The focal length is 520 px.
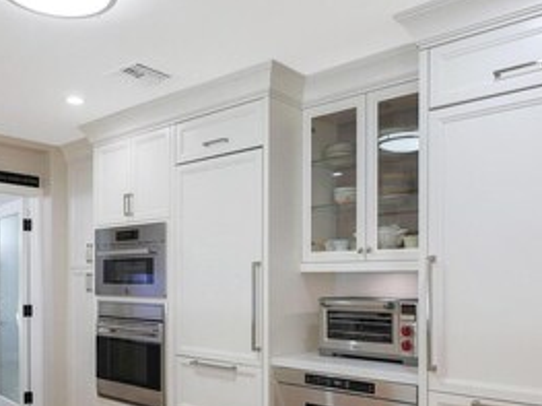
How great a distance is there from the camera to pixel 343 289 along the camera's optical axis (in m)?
3.24

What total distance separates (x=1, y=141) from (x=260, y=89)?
7.99 feet

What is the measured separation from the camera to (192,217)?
321 cm

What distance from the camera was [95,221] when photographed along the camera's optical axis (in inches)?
147

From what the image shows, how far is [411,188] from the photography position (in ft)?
9.04

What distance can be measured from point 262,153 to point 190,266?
833 millimetres

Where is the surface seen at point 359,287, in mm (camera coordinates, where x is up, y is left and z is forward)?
(-531, -518, 3174)

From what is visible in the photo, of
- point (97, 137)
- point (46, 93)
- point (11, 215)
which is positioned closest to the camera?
point (46, 93)

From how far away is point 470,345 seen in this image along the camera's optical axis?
2.16m

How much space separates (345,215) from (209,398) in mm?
1353

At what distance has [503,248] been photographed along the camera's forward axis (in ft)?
7.04

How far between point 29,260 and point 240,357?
2448 mm

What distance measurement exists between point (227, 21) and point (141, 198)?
1454 mm

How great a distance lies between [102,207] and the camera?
372 centimetres

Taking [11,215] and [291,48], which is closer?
[291,48]

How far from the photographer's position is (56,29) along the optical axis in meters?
2.46

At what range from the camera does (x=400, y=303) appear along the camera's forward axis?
2632 millimetres

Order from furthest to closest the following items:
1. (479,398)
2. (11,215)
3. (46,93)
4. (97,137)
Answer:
1. (11,215)
2. (97,137)
3. (46,93)
4. (479,398)

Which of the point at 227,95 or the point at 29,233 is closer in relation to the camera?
the point at 227,95

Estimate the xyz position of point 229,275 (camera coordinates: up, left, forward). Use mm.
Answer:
(-436, 253, 3002)

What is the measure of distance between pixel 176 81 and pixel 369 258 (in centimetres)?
152

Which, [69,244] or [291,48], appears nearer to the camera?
[291,48]

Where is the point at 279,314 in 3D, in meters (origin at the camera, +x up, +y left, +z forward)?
(-0.64, -0.03, 2.89)
